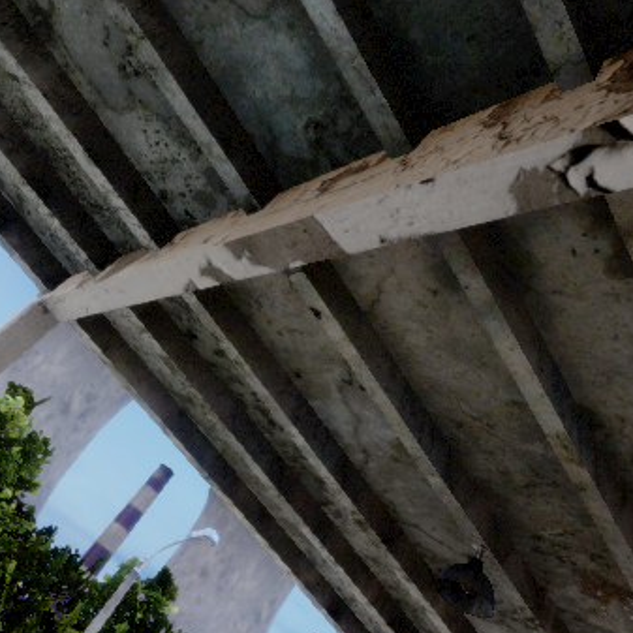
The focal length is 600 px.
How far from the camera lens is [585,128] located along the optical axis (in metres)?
2.31

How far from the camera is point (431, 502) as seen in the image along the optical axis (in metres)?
6.19

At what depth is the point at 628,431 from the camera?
172 inches

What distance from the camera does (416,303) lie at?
14.7 feet

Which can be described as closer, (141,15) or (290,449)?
(141,15)

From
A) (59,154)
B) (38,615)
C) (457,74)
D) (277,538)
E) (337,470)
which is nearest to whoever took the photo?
(457,74)

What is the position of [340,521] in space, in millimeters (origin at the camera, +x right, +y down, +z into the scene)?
(292, 2383, 7360)

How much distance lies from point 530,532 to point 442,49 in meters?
4.49

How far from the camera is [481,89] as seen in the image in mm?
3208

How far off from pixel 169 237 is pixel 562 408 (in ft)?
11.0

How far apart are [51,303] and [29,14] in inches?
114

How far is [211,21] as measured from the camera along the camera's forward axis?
368 centimetres

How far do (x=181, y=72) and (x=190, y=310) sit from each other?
104 inches

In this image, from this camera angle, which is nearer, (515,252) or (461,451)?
(515,252)

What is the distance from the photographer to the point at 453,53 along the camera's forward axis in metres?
3.15

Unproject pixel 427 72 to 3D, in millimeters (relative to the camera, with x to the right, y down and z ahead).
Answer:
(627, -1388, 3279)

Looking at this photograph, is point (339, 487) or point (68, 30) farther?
point (339, 487)

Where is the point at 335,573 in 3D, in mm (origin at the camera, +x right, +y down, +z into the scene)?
(256, 3415, 8437)

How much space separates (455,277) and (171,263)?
209 centimetres

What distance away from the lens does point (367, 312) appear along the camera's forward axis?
4.80 metres

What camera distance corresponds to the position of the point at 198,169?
15.1ft

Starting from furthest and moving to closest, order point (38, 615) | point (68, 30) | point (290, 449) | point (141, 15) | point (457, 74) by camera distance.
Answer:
point (38, 615) > point (290, 449) > point (68, 30) > point (141, 15) > point (457, 74)

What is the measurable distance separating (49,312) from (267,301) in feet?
8.53
